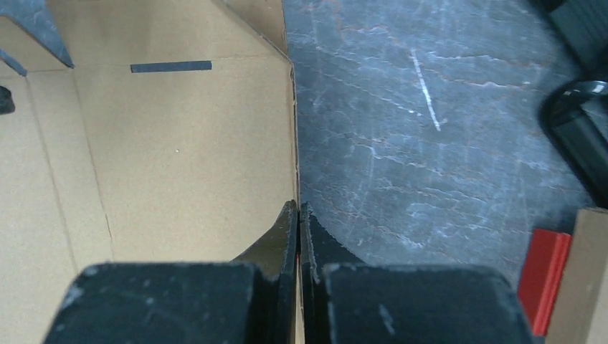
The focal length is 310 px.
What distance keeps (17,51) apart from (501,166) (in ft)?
1.122

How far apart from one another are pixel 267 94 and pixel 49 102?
0.135 meters

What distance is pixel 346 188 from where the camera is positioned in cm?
24.5

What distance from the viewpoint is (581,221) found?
0.746 ft

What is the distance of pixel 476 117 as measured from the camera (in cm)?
25.3

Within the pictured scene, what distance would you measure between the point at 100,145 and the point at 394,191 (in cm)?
21.0

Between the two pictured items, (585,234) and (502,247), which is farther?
(502,247)

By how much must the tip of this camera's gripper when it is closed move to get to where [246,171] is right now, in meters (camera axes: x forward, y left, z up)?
(0.030, 0.031, 0.018)

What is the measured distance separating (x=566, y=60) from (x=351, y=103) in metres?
0.188

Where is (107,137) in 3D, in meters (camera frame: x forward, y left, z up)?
(0.190, 0.121, 0.022)

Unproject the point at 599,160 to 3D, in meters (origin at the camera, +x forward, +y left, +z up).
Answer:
(0.240, -0.232, 0.010)

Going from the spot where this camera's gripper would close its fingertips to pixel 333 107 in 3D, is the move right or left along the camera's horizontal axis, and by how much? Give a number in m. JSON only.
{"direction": "right", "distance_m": 0.026}

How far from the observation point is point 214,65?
0.569 feet

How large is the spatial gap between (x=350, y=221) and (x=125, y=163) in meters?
0.163

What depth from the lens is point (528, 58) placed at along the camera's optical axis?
0.256m

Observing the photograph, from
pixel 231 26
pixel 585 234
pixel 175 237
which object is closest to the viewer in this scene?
pixel 231 26

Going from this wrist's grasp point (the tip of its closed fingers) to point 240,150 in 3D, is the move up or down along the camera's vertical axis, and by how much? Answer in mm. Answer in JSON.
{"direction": "up", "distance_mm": 30}

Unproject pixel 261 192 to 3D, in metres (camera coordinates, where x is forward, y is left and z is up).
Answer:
(0.179, 0.024, -0.011)

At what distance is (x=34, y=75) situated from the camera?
0.182 metres

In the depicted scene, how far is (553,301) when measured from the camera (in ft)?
0.761

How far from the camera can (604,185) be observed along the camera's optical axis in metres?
0.247

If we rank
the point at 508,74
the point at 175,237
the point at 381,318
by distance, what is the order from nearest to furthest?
the point at 381,318 → the point at 175,237 → the point at 508,74

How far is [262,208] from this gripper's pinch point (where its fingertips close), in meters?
0.038

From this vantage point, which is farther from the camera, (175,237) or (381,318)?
(175,237)

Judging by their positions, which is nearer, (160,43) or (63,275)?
(160,43)

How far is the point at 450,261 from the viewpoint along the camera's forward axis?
0.253 meters

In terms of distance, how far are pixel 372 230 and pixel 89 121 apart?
0.211 meters
